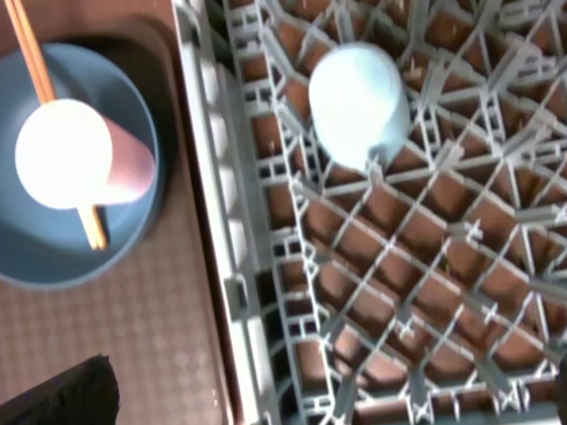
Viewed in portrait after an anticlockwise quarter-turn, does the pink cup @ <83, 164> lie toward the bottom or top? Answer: Bottom.
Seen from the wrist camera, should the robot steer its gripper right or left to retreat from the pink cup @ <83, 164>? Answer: Right.
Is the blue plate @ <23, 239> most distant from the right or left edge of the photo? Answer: Right.
